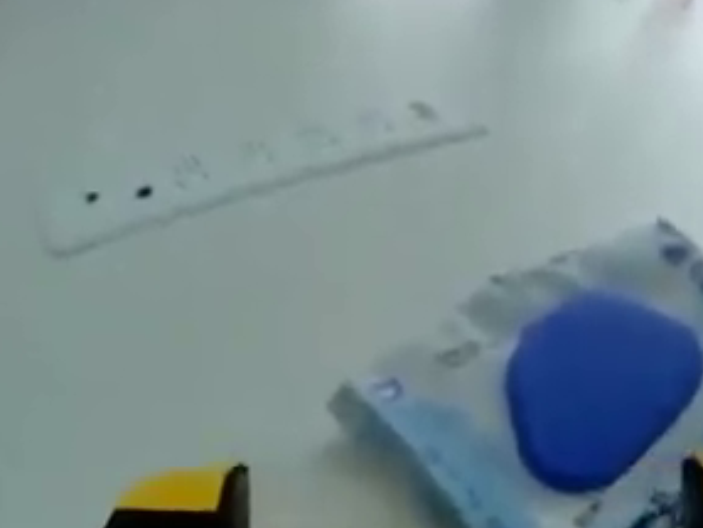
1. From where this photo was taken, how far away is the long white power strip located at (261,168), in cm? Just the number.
30
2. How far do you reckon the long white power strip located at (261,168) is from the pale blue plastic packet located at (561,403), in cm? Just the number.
21
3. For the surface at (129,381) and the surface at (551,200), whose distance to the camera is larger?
surface at (551,200)
